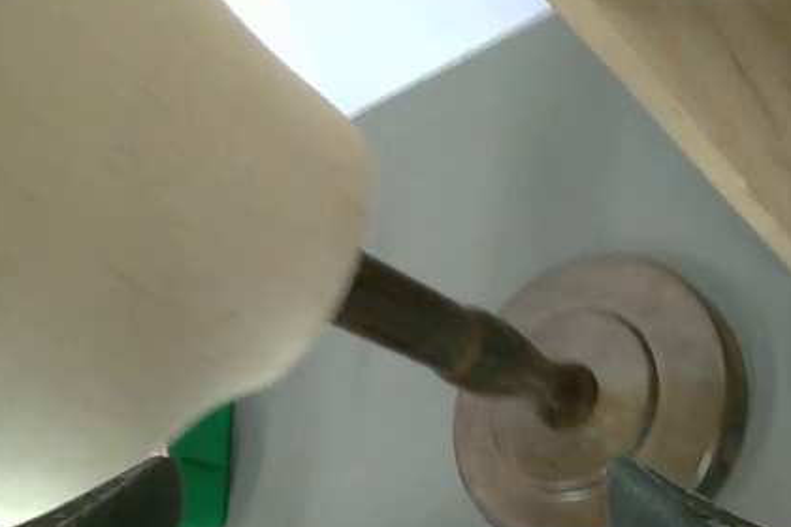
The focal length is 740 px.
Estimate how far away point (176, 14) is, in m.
0.157
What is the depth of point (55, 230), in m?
0.135
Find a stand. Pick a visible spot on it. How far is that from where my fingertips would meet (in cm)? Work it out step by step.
Where the fingertips would meet: pixel (391, 473), depth ≈ 14.9 cm
Stand: pixel (590, 394), depth ≈ 34.5 cm
Forward = object depth − fingertip depth = 34.5 − 14.9 = 19.6 cm
Right of the fingertips ≈ 8.8 cm
Down from the fingertips ≈ -1.0 cm
Total distance = √(forward² + right² + down²) = √(19.6² + 8.8² + (-1.0)²) = 21.5 cm
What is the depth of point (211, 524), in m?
0.572
